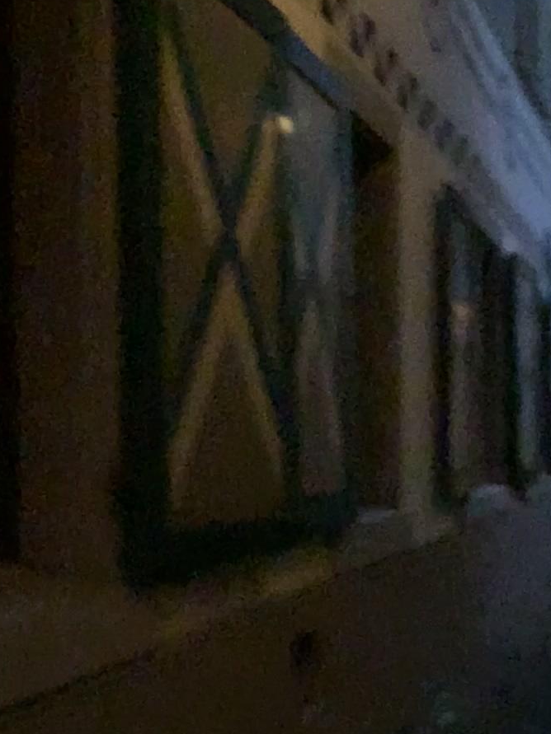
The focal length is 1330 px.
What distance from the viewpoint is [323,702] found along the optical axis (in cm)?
438

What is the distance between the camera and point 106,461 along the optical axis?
9.22 feet

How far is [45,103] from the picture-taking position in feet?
9.38

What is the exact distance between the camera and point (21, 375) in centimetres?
283

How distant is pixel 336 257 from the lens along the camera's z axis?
173 inches

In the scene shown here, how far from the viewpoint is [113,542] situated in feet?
9.22

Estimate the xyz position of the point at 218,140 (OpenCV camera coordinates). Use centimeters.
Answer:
(-14, -56, 331)

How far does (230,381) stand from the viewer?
3320mm

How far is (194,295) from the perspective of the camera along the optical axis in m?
3.12

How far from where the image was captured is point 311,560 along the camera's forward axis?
4206 millimetres
